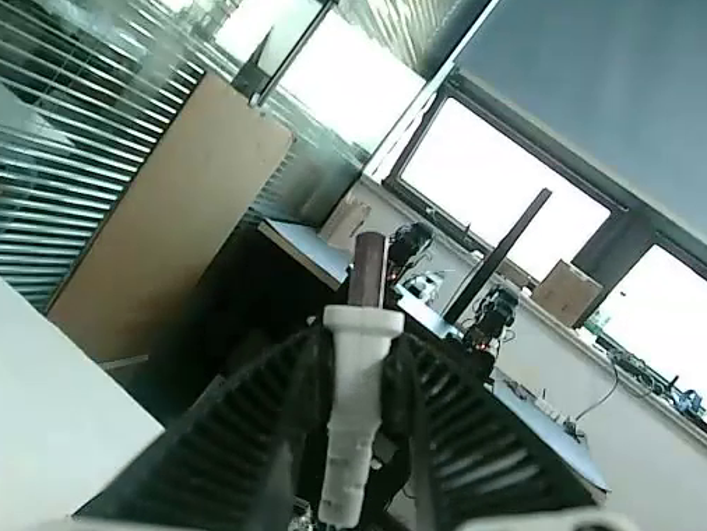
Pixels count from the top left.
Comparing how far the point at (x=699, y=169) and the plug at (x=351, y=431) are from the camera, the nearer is the plug at (x=351, y=431).
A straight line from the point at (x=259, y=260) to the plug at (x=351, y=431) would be 1.95 m long.
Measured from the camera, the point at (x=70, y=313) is 1.32 m away.
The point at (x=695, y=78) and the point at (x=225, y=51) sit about 1.78 m from each other.
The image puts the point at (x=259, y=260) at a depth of 2.06 m.
